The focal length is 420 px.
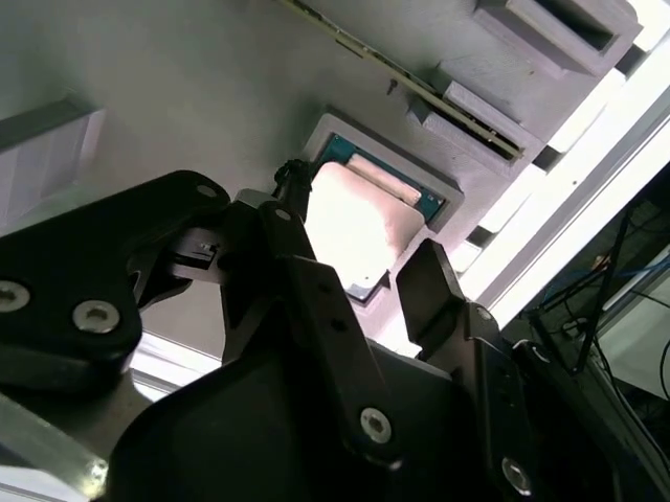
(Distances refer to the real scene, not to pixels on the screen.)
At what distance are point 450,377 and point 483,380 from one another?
0.010m

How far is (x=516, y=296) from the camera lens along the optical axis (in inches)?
7.48

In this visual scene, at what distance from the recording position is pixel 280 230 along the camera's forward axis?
0.108 m

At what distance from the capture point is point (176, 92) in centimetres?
14.3

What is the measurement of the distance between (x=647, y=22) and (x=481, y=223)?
8.4 centimetres

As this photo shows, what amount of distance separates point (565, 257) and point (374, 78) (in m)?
0.114

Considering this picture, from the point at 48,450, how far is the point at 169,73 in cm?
12.1

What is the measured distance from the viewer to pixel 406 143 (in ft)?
0.488

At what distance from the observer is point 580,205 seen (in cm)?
16.7

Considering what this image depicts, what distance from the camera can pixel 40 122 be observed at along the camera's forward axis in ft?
0.411

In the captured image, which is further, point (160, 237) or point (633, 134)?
point (633, 134)

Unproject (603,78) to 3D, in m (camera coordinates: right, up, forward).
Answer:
(0.093, 0.058, 0.141)

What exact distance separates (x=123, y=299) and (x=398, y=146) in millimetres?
108

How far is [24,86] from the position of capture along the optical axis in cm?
14.3

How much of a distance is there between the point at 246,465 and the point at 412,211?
10.5 cm

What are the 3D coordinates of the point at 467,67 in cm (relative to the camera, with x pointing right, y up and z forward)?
(4.4, 5.9, 13.5)

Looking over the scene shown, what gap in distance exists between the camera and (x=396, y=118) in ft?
0.475

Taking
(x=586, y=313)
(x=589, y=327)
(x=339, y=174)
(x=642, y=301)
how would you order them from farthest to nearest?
(x=586, y=313) > (x=642, y=301) > (x=589, y=327) > (x=339, y=174)

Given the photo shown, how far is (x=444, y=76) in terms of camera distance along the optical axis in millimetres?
136

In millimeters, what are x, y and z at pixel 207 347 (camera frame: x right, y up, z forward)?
(-63, -50, 206)

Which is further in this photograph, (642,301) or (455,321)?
(642,301)

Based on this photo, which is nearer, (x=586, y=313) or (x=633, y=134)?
(x=633, y=134)

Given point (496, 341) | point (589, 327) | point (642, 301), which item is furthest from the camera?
point (642, 301)
